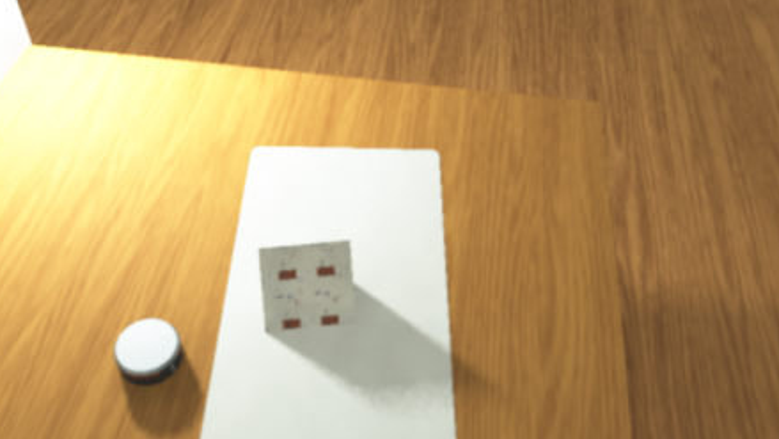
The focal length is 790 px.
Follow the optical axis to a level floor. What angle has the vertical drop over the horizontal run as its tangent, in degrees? about 48°
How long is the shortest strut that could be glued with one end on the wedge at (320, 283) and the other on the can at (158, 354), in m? about 0.11 m
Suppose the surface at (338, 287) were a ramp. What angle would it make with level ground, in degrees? about 50°
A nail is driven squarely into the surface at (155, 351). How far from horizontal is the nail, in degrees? about 90°
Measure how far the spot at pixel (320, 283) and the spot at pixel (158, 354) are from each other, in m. about 0.23 m
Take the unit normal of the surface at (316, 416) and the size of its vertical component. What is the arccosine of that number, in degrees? about 0°
